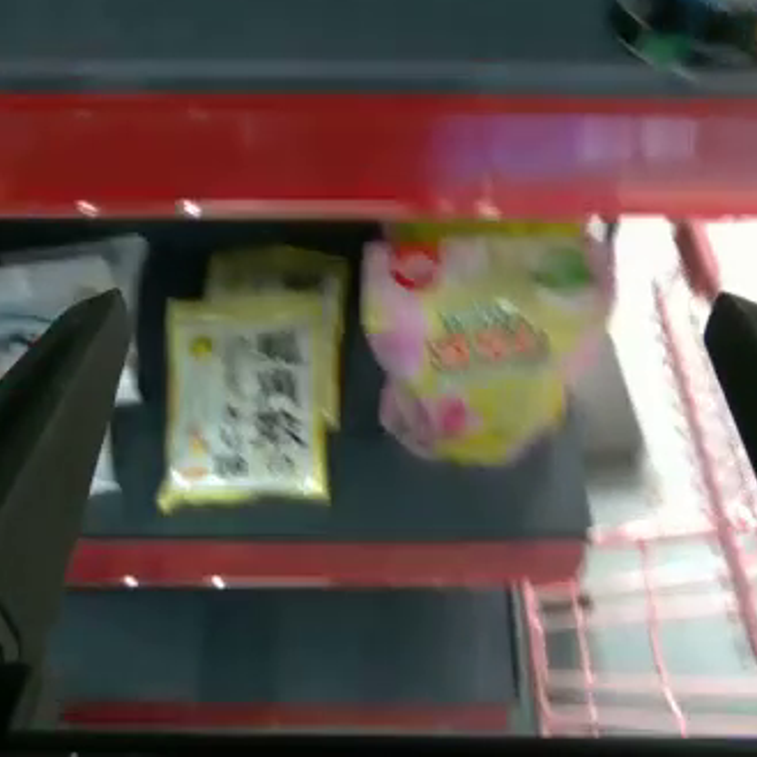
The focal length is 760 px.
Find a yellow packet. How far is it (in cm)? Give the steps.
Location: (245, 436)
Opposite edges: (169, 404), (316, 398)
Size in pixels = sqrt((316 - 169)^2 + (404 - 398)^2) = 147 px
Real size: about 12.1 cm
Distance from the camera = focal length * real size / size in pixels = 760 * 12.1 / 147 = 62.6 cm
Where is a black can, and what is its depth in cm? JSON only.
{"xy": [723, 1], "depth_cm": 21.5}
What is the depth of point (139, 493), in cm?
59.7
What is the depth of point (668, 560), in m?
1.036
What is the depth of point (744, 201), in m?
0.255
